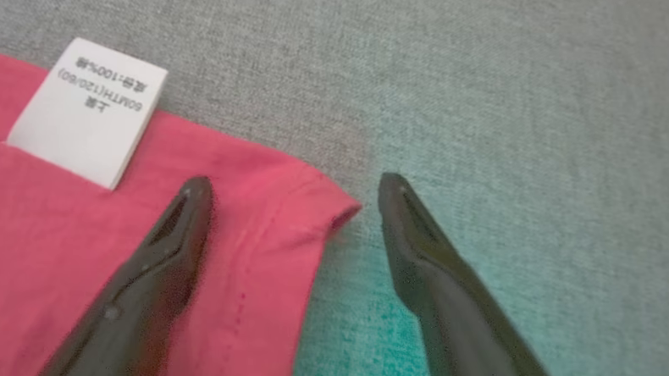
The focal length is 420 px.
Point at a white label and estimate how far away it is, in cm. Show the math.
Location: (89, 111)
Opposite edges: (60, 167), (114, 50)
Apparent span = √((114 - 60)² + (167 - 50)²) = 129 px
Actual span ≈ 3.1 cm
Distance from the camera = focal length · actual span / apparent span = 420 · 3.1 / 129 = 10.1 cm
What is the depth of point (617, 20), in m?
0.16
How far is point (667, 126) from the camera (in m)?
0.14
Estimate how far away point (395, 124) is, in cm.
12.1
